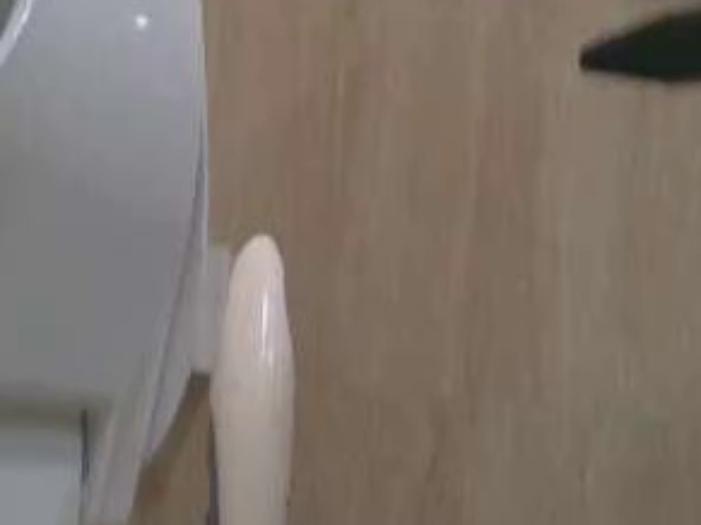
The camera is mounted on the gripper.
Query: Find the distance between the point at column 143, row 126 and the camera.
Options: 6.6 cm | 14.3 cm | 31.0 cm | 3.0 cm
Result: 31.0 cm
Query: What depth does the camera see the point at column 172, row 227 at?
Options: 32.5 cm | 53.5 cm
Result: 32.5 cm
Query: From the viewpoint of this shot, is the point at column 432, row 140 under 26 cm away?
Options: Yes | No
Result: No
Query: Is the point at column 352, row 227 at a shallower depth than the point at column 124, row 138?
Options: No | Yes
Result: No
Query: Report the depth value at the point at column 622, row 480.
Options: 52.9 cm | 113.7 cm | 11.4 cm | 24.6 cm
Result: 52.9 cm
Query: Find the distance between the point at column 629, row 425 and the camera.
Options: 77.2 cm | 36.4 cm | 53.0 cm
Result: 53.0 cm
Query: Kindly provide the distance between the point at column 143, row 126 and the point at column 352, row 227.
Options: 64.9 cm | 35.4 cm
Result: 35.4 cm
